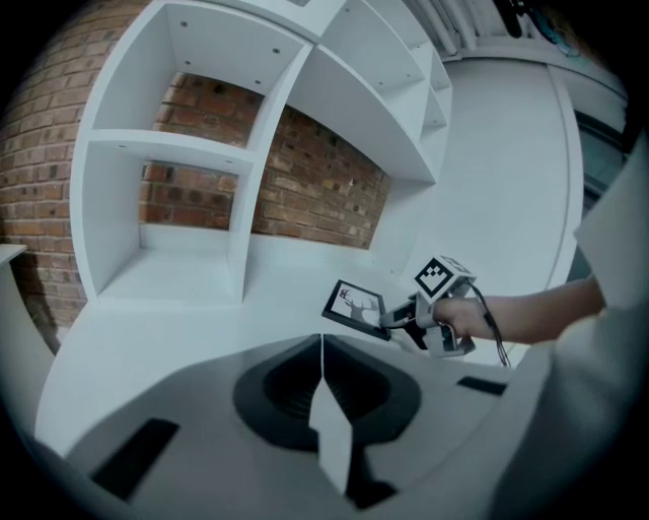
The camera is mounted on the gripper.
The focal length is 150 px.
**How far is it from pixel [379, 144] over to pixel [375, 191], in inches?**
Roughly 14.8 inches in a straight line.

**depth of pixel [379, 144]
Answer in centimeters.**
About 45.6 centimeters.

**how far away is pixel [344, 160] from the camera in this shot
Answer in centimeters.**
Somewhere near 61.9 centimeters.

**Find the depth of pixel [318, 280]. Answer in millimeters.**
About 470 millimeters.

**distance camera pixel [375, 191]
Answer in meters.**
The depth is 0.818 meters.

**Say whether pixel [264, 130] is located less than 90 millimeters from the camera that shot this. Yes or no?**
no

